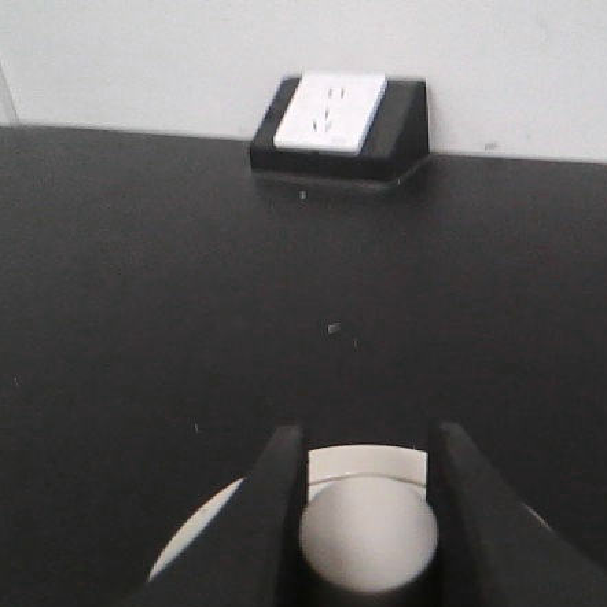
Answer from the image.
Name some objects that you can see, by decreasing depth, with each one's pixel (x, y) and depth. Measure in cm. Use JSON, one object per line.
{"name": "black power outlet box", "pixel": [396, 140], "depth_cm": 58.2}
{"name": "white plate", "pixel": [327, 466], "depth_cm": 23.3}

